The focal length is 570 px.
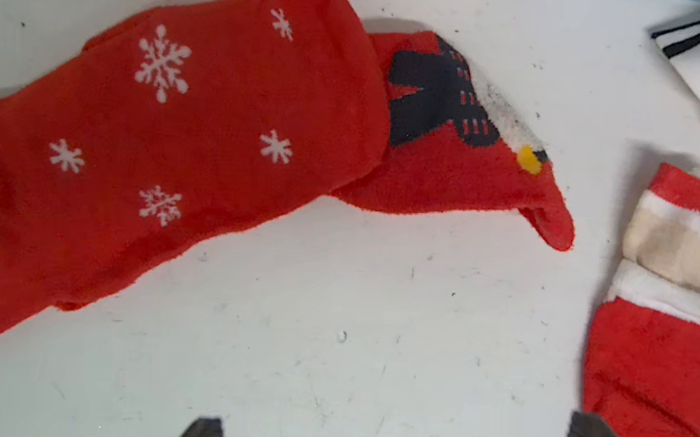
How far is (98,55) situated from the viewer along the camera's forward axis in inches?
8.02

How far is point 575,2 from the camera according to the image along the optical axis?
257mm

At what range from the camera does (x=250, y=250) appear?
0.228 metres

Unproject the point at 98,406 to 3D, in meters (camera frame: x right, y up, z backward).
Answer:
(-0.086, -0.058, -0.218)

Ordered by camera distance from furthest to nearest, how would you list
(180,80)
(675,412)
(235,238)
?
(675,412), (235,238), (180,80)

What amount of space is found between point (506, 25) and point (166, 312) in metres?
0.181

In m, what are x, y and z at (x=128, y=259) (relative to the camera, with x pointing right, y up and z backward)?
(-0.077, -0.011, -0.213)

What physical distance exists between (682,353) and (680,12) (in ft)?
0.508

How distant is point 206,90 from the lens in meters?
0.200

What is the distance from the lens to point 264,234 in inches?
9.02

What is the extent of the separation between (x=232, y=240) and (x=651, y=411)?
7.25 inches

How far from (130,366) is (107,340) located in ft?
0.039

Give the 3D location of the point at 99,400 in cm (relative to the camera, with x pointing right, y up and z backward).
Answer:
(-8.5, -5.6, -21.8)

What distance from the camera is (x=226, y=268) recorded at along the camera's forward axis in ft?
0.743

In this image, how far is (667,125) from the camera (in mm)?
263

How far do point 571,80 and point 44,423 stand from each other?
0.243 metres

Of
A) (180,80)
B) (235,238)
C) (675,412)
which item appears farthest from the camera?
(675,412)

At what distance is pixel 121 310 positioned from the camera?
22.0 cm

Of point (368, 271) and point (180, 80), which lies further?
point (368, 271)

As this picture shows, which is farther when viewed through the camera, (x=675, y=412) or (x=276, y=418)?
(x=675, y=412)

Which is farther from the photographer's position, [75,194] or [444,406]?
[444,406]

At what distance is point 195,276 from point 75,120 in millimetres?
67

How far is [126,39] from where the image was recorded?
20.3cm
